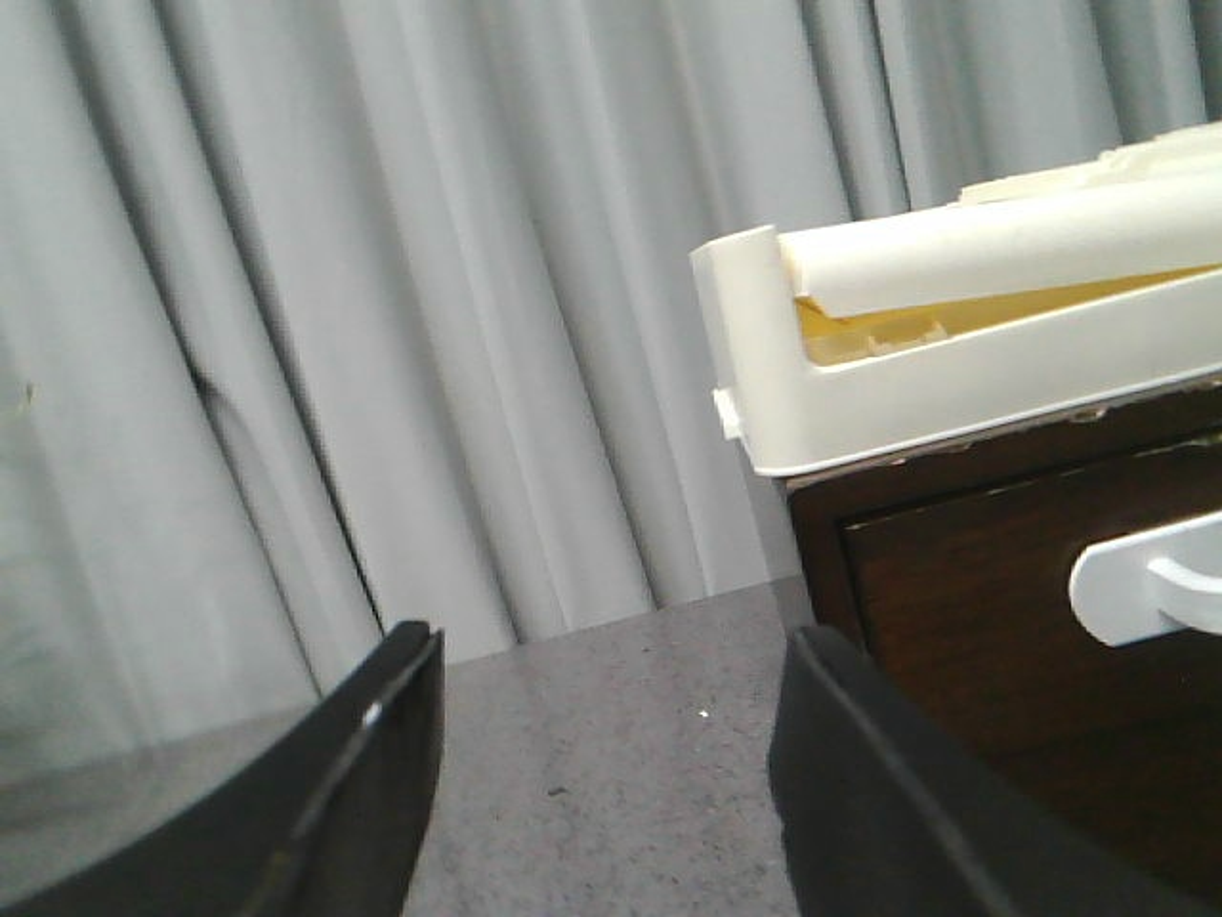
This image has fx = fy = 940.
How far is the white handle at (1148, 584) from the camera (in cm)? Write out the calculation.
Physical size ≈ 3.0 cm
Endpoints: (1142, 531), (1154, 637)
Size in pixels = sqrt((1154 - 1142)^2 + (637 - 531)^2) = 107 px
Depth = focal length * physical size / size in pixels = 940 * 3.0 / 107 = 26.4 cm
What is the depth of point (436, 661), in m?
0.11
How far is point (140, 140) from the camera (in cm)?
78.6
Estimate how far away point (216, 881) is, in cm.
6.3
